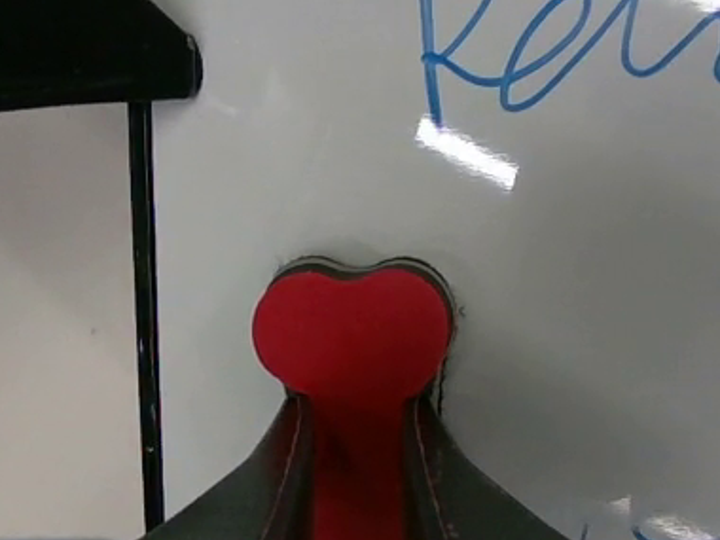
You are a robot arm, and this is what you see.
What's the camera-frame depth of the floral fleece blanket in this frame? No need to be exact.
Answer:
Not in frame.
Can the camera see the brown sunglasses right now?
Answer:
No.
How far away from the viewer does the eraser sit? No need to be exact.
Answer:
14 centimeters.
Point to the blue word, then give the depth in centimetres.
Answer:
633,65, 14 centimeters
